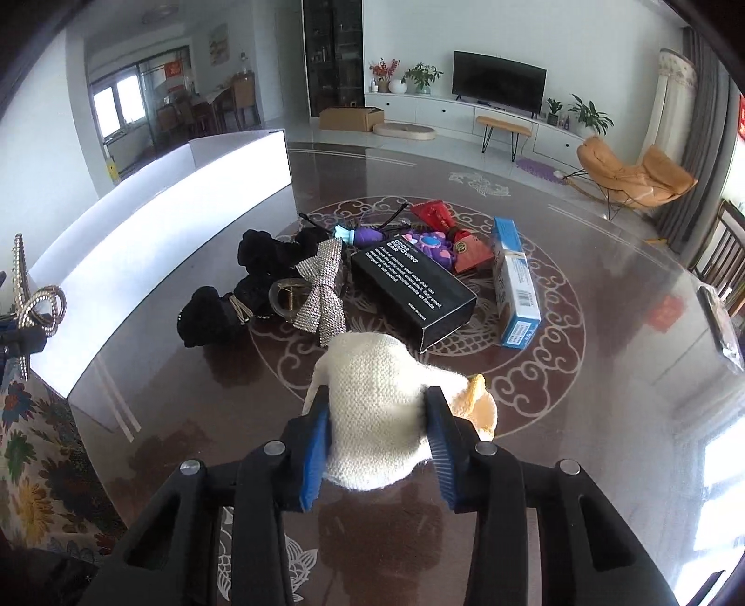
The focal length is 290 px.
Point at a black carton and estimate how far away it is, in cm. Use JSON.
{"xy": [428, 304], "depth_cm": 19.3}
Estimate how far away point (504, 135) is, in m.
2.03
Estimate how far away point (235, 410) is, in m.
0.18
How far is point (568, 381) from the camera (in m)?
0.19
